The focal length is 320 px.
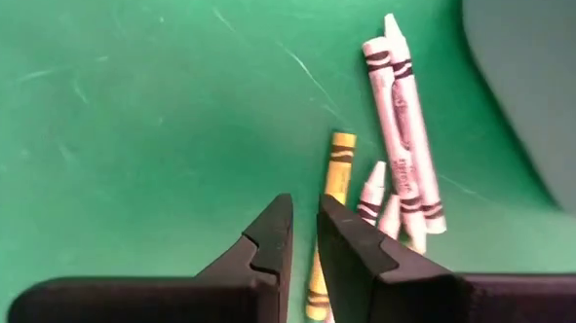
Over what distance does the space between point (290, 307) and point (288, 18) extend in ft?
0.391

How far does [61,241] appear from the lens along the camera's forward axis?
0.381 ft

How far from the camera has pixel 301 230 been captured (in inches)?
5.24

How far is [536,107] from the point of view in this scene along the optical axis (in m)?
0.118

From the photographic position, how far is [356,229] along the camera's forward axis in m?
0.080

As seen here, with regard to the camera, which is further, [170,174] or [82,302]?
[170,174]

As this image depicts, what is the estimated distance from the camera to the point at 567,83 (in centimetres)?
10.1

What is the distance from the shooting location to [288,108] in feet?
0.416

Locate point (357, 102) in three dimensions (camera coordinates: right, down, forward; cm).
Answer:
(2.8, -2.4, 13.2)

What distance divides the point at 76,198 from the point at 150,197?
2.7cm

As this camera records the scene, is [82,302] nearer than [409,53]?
Yes

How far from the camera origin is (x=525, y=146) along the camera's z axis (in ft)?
0.461

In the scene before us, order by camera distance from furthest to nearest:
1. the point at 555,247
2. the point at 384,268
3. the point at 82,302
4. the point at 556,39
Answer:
the point at 555,247 → the point at 556,39 → the point at 384,268 → the point at 82,302

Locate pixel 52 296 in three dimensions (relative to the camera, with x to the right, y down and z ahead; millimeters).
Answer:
(-25, 14, 33)

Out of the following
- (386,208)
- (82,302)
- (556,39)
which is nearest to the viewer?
(82,302)

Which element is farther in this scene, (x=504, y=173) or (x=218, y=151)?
(x=504, y=173)

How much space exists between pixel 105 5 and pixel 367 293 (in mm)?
125

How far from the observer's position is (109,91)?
0.374ft

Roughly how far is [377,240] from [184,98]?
0.283 feet

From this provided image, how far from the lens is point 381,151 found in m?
0.136

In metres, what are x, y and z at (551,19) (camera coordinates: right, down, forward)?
(0.078, -0.042, 0.095)

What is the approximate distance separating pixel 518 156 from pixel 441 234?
51 mm
